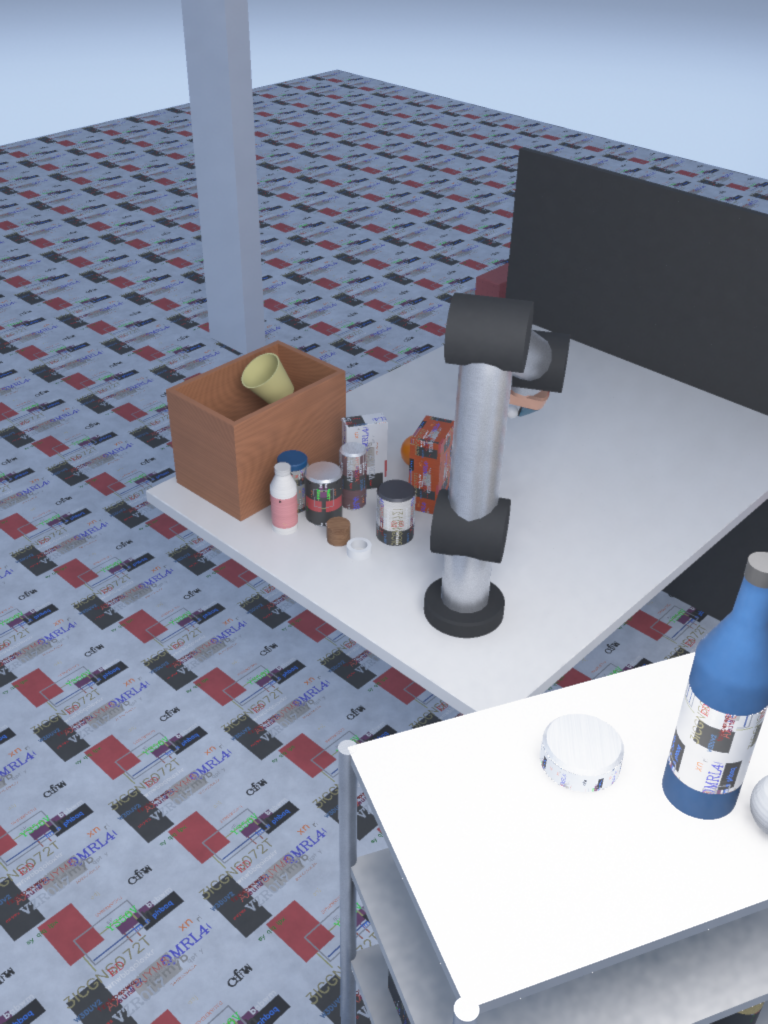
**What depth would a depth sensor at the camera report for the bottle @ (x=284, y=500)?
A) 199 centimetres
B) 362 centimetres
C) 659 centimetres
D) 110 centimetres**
A

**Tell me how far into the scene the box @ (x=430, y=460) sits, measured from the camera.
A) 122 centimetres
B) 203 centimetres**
B

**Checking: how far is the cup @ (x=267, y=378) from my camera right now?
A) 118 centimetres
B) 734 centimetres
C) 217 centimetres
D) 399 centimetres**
C

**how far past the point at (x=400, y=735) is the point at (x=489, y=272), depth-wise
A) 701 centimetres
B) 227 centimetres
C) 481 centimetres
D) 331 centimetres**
B

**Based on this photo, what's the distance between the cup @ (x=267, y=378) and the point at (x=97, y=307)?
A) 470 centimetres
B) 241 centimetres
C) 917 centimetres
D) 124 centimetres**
B

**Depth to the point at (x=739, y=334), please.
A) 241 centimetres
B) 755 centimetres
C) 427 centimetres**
A

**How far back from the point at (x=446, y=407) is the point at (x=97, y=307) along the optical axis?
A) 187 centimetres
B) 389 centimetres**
A

